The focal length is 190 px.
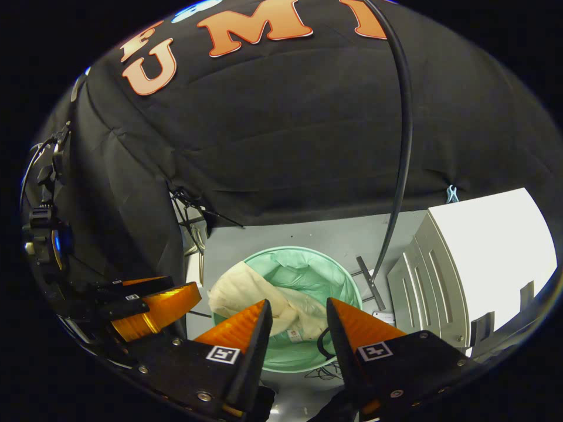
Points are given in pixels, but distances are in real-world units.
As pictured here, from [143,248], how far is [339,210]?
131.0cm

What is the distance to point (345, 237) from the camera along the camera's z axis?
1087 mm

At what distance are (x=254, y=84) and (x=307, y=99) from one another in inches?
8.63

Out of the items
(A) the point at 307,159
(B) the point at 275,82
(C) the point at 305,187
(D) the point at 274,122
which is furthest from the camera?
(C) the point at 305,187

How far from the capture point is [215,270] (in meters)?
1.151

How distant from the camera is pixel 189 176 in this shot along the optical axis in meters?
1.023

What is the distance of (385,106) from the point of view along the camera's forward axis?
580mm

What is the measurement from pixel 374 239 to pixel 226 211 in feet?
3.248

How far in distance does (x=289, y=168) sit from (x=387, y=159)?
515mm

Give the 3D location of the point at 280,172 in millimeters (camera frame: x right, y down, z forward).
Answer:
(-9, -229, 948)

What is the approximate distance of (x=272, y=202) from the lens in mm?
1151

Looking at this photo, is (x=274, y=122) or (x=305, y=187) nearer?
(x=274, y=122)

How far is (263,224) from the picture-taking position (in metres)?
1.315

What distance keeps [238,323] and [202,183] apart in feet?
3.610

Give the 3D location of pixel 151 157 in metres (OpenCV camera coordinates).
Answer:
(-0.788, -0.367, 0.874)

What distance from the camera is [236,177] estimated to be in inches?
39.48

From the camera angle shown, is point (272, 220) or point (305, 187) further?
point (272, 220)

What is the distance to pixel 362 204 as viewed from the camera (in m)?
1.118

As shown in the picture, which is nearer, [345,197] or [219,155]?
[219,155]

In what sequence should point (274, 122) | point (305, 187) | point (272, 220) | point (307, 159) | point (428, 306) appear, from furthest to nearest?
point (272, 220), point (305, 187), point (307, 159), point (274, 122), point (428, 306)

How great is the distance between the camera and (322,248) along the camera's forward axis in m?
1.070

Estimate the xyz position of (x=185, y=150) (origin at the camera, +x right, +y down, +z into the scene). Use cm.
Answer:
(-51.5, -36.4, 85.6)

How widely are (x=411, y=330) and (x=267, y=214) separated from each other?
1112mm
